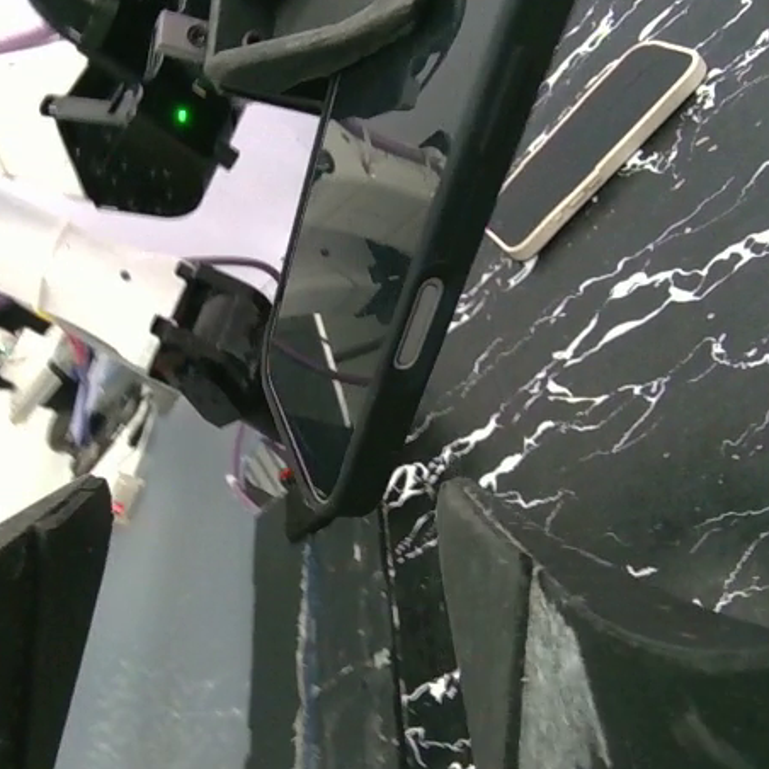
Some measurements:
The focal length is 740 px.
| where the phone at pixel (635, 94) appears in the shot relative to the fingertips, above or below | above |
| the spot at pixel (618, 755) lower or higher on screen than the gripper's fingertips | lower |
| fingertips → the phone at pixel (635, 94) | 43 centimetres |
